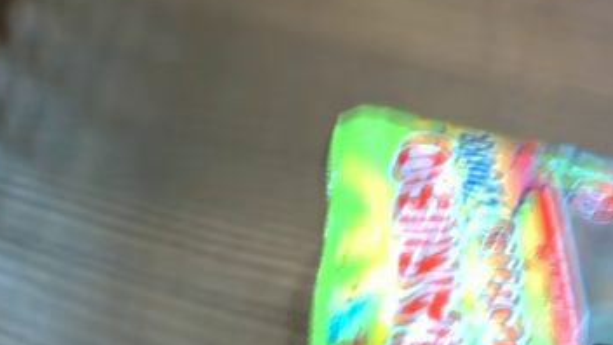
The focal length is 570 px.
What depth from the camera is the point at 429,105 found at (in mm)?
285

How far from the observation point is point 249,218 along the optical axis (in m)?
0.239

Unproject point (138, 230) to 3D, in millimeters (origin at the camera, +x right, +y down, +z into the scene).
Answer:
(-69, 24, 229)

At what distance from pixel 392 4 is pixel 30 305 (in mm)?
239

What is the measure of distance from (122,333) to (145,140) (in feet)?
0.285

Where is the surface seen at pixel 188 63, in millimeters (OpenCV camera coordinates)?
(-58, -54, 279)

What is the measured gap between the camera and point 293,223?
0.787 feet

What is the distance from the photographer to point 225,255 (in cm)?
22.9

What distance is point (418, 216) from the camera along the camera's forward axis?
221mm

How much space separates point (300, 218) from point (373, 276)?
0.152 ft

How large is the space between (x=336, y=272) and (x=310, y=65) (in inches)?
4.66

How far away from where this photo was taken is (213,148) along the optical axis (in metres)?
0.254

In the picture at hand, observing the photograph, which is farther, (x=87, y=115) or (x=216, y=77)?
(x=216, y=77)

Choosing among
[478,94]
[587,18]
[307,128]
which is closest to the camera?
[307,128]

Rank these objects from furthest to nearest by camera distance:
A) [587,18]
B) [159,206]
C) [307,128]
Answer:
[587,18]
[307,128]
[159,206]

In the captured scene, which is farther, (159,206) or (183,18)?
(183,18)

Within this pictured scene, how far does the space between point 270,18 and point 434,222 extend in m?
0.149

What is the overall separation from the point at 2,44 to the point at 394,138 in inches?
7.60

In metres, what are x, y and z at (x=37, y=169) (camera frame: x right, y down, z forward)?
(-0.115, -0.001, 0.237)

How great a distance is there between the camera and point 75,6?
0.289 metres

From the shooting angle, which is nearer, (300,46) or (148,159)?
(148,159)

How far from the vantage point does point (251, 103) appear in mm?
271

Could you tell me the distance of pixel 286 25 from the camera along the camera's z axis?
302 mm
